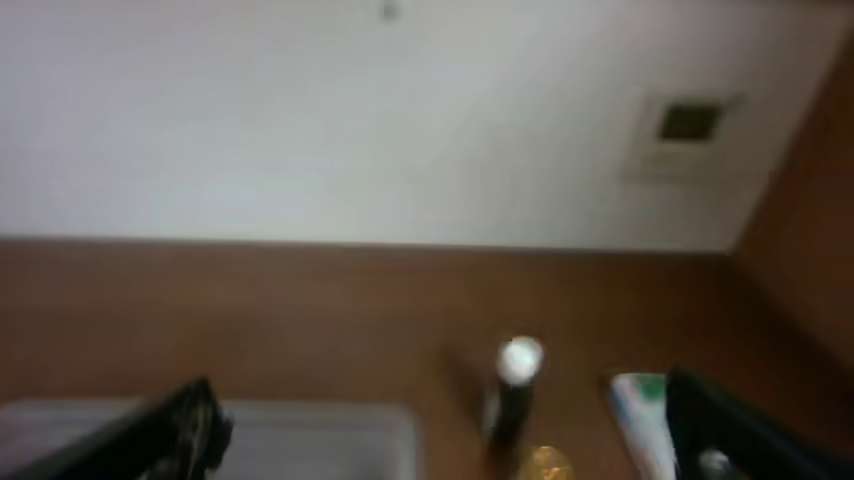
Prompt: How far forward, along the gripper's axis, is the white-green box located at <641, 420> from the tips of the jaws? No need to be exact. Spell it out.
Response: Twenty-four centimetres.

Prompt: Left or right: which way must the jaws travel to line up with the white-green box located at <641, 420>?
Response: Right.

Prompt: wrist camera vertical offset from the gripper axis to the white-green box located at <641, 420>
No need to be exact. Spell it out.
Response: Down: twenty-seven centimetres.

